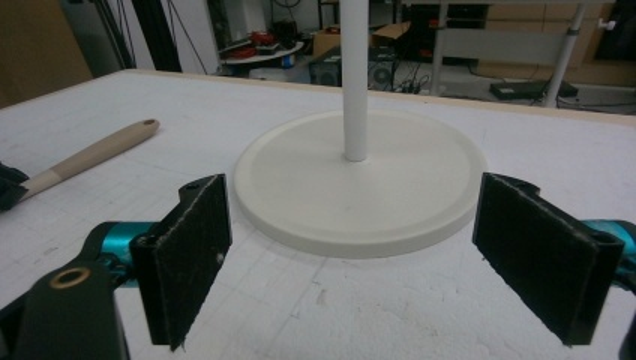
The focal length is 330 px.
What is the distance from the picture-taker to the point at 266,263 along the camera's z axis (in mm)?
203

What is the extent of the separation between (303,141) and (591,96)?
2163 mm

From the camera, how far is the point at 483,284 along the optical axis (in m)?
0.18

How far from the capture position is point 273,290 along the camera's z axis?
18.6cm

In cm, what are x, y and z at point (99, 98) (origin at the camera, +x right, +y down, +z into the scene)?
(-34.5, -13.0, 51.1)

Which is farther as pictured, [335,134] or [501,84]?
[501,84]

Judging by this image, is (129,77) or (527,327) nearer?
(527,327)

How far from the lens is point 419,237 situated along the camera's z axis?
196 mm

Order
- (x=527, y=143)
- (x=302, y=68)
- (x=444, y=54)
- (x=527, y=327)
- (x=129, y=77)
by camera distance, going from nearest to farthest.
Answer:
(x=527, y=327) → (x=527, y=143) → (x=129, y=77) → (x=444, y=54) → (x=302, y=68)

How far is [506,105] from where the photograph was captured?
373 millimetres

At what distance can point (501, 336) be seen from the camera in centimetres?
15.4

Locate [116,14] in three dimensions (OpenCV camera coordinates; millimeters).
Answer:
(-819, -677, 1312)

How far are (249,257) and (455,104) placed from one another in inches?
11.91

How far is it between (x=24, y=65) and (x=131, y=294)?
1.93 meters

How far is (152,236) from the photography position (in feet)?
0.21

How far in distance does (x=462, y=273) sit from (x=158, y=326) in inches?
6.60

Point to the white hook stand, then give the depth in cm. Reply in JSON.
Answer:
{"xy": [356, 176], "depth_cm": 25.1}

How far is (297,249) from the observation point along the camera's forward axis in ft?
0.69
